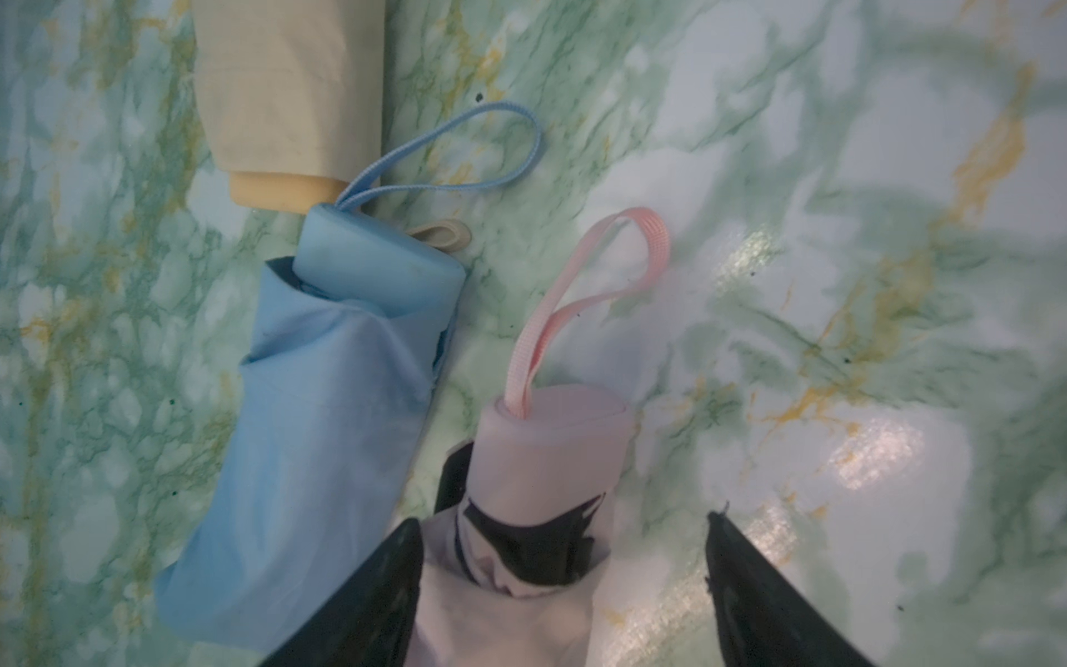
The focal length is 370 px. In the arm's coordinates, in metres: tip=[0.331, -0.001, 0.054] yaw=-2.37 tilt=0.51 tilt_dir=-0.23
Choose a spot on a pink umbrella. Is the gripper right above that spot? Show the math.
Pink umbrella: at (551, 456)
Spot straight below the gripper: (556, 538)
Gap right in the picture ≈ 0.001 m
Gap up in the picture ≈ 0.023 m
Picture right, in the arm's axes = (cos(yaw), sin(yaw)) = (cos(-2.37), sin(-2.37)) = (-0.717, -0.697)
Picture up, in the arm's axes = (-sin(yaw), cos(yaw)) = (0.697, -0.717)
Move = gap right × picture right + gap up × picture up = 0.001 × (-0.717, -0.697) + 0.023 × (0.697, -0.717) = (0.015, -0.017) m
Goal = tip + move = (0.331, -0.001) + (0.015, -0.017) = (0.346, -0.018) m
Length of the move = √(0.015² + (-0.017)²) = 0.023 m
Lined up (within 0.02 m)? 0.023 ≥ 0.02, so no
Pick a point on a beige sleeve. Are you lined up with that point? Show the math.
Beige sleeve: at (288, 85)
Spot straight below the gripper: (556, 538)
Gap right in the picture ≈ -0.094 m
Gap up in the picture ≈ 0.123 m
Picture right, in the arm's axes = (cos(yaw), sin(yaw)) = (cos(-2.37), sin(-2.37)) = (-0.717, -0.697)
Picture up, in the arm's axes = (-sin(yaw), cos(yaw)) = (0.697, -0.717)
Move = gap right × picture right + gap up × picture up = -0.094 × (-0.717, -0.697) + 0.123 × (0.697, -0.717) = (0.153, -0.023) m
Goal = tip + move = (0.331, -0.001) + (0.153, -0.023) = (0.484, -0.024) m
Length of the move = √(0.153² + (-0.023)²) = 0.155 m
Lined up (within 0.02 m)? 0.155 ≥ 0.02, so no
